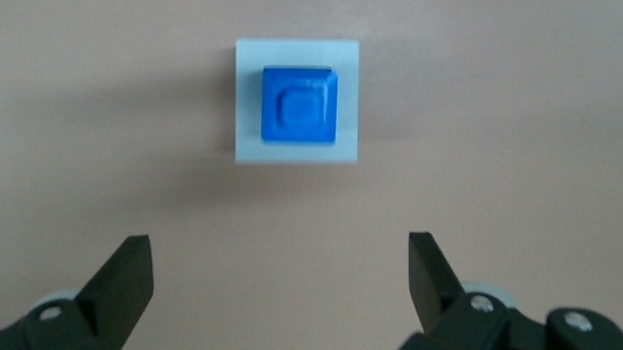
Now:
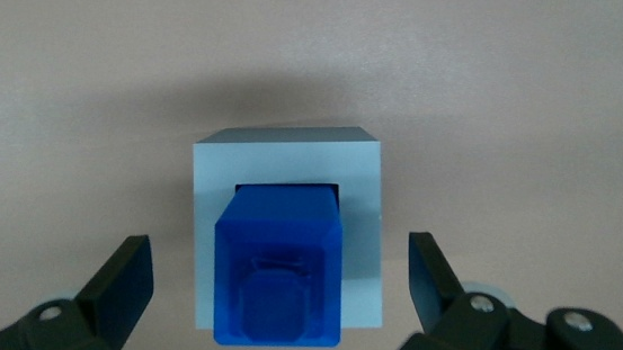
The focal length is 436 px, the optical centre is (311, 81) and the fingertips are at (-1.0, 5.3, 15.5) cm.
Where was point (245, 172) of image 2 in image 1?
[270, 58]
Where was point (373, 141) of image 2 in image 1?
[354, 41]
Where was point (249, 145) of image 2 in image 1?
[274, 40]
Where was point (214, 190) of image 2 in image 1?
[250, 70]
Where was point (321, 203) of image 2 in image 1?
[324, 69]
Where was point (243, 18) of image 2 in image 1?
out of view
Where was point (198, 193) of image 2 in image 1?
[239, 72]
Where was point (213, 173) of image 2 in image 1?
[249, 58]
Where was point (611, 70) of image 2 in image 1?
[518, 10]
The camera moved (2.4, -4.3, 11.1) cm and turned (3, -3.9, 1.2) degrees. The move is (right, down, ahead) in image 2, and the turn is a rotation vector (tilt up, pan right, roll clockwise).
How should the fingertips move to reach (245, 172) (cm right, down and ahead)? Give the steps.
In image 1: (270, 58)
Lens distortion: small
Without the rotation = (270, 58) rotated by (-3, 3.9, -1.2) degrees = (300, 81)
Parallax in y = 81 − 172 = -91 px
Pixels from centre = 81 − 81 = 0 px
Depth = (focal length × move down − pixels from centre × move ahead) ÷ parallax = (436 × (-4.3) − 0 × 11.1) ÷ (-91) = (-1874.8 − 0) ÷ (-91) = -1874.8 ÷ (-91) = 20.6 cm
Right of the camera = (x − centre x) × depth ÷ focal length = (245 − 311) × 20.6 ÷ 436 = -3.1 cm
Down from the camera = (y − centre y) × depth ÷ focal length = (172 − 81) × 20.6 ÷ 436 = 4.3 cm
From the fingertips = (right, down, depth) − fingertips = (-3.1, 4.3, 20.6) − (-1.0, 5.3, 15.5) = (-2.1, -1.0, 5.1) cm
Is that point where the fingertips would close? no
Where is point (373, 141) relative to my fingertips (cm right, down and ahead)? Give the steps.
In image 1: (354, 41)
Lens distortion: small
Without the rotation = (354, 41) rotated by (-3, 3.9, -1.2) degrees = (383, 62)
Parallax in y = 62 − 141 = -79 px
Pixels from centre = 62 − 81 = -19 px
Depth = (focal length × move down − pixels from centre × move ahead) ÷ parallax = (436 × (-4.3) − (-19) × 11.1) ÷ (-79) = (-1874.8 − (-210.9)) ÷ (-79) = -1663.9 ÷ (-79) = 21.1 cm
Right of the camera = (x − centre x) × depth ÷ focal length = (373 − 311) × 21.1 ÷ 436 = 3.0 cm
Down from the camera = (y − centre y) × depth ÷ focal length = (141 − 81) × 21.1 ÷ 436 = 2.9 cm
From the fingertips = (right, down, depth) − fingertips = (3.0, 2.9, 21.1) − (-1.0, 5.3, 15.5) = (4.0, -2.4, 5.6) cm
Is that point where the fingertips would close? no
